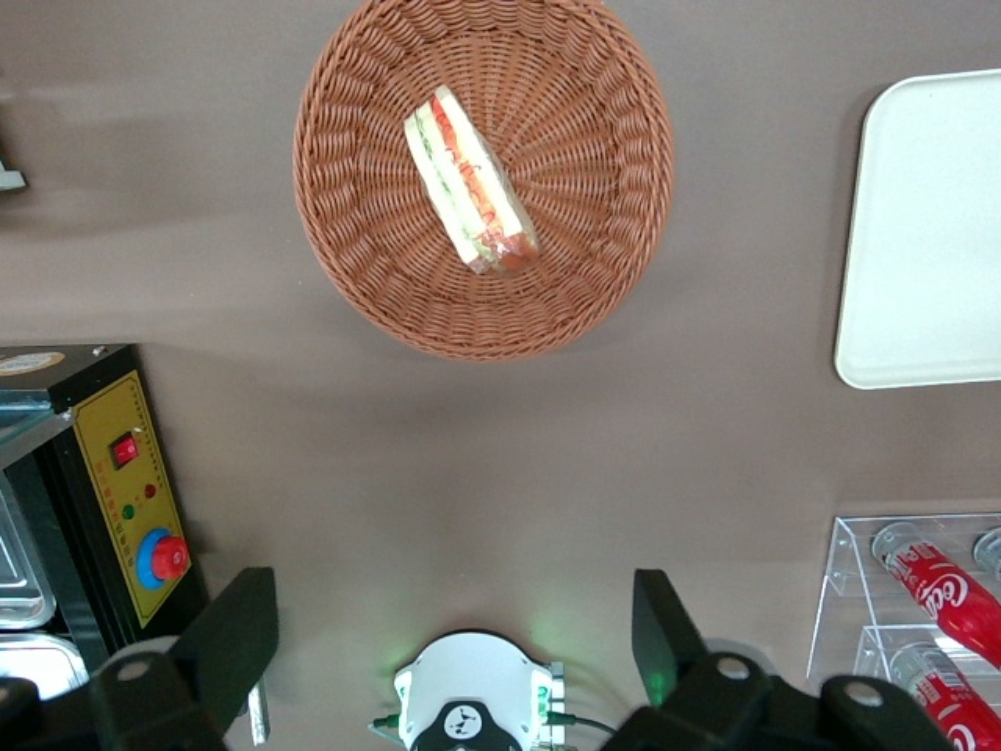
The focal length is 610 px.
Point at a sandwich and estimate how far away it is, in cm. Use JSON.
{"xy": [470, 182], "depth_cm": 42.4}
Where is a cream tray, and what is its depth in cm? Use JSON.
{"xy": [931, 219], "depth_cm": 51.7}
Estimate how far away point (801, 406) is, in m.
0.587
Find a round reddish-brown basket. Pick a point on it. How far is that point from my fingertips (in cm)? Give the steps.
Where the fingertips would meet: at (459, 578), depth ≈ 16.3 cm
Round reddish-brown basket: at (360, 299), depth ≈ 50.2 cm
Ahead = object depth - fingertip depth = 50.2 - 16.3 = 33.9 cm
Right of the fingertips ≈ -10.7 cm
Down from the fingertips ≈ -12.2 cm
Distance = √(ahead² + right² + down²) = √(33.9² + (-10.7)² + (-12.2)²) = 37.6 cm
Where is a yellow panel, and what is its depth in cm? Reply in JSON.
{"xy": [118, 487], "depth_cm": 54.3}
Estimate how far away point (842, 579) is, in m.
0.659
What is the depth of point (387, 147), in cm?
49.5
